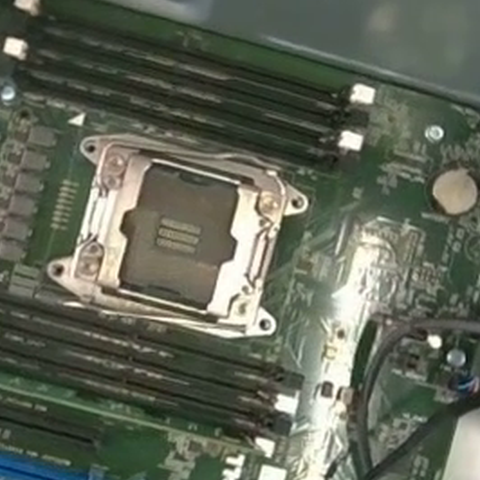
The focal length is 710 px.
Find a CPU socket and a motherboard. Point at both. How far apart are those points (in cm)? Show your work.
CPU socket: pixel (181, 224), depth ≈ 31.3 cm
Motherboard: pixel (130, 235), depth ≈ 31.2 cm
Offset in the image plane ≈ 2.3 cm
Depth offset = 31.3 - 31.2 = 0.1 cm
Straight-line distance = √(offset in the image plane² + depth offset²) = √(2.3² + 0.1²) = 2.3 cm
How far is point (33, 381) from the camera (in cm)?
30.6
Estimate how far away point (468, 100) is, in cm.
31.5
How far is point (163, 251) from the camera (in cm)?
31.2
